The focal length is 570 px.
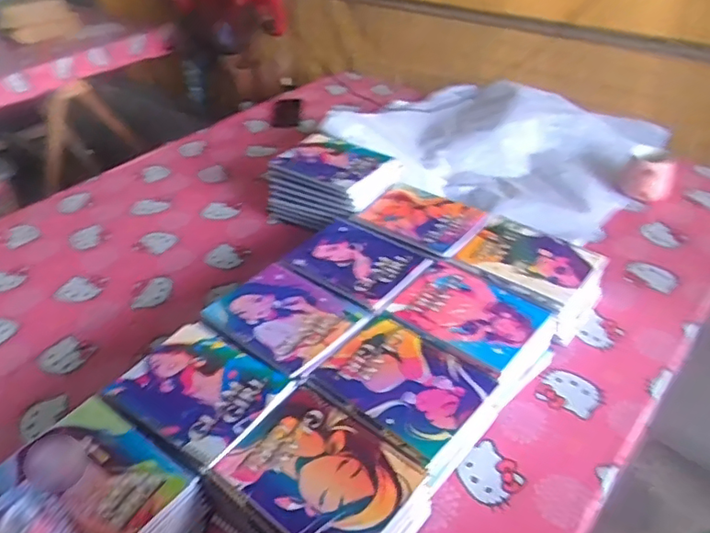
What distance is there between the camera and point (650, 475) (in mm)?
1681

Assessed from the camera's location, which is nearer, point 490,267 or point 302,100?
point 490,267

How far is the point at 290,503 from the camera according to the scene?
0.612 meters

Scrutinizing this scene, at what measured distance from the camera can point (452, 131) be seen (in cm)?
139.2

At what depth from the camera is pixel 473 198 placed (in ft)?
3.894

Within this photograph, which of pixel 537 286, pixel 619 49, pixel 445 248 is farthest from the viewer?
pixel 619 49

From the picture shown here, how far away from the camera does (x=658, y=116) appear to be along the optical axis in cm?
168.1

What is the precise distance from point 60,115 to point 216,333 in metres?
1.890

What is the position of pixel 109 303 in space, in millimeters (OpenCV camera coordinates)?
(-431, 65, 1004)

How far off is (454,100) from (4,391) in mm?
1230

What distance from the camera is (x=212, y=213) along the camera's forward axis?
1.216 metres

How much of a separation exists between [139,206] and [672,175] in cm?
115.9

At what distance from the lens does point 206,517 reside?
0.673 meters

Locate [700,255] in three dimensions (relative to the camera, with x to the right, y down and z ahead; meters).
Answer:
(0.651, -0.020, 1.078)

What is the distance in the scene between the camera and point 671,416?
5.539 feet

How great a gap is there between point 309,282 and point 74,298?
0.443 metres

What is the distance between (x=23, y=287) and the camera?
3.498 feet

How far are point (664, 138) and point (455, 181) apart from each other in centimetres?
51.9

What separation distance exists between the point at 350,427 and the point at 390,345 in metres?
0.148

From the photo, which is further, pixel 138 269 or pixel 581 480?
pixel 138 269

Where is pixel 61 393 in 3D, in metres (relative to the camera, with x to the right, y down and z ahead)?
(-0.426, 0.184, 0.828)

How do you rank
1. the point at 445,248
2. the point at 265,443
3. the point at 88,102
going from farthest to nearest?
the point at 88,102 > the point at 445,248 > the point at 265,443
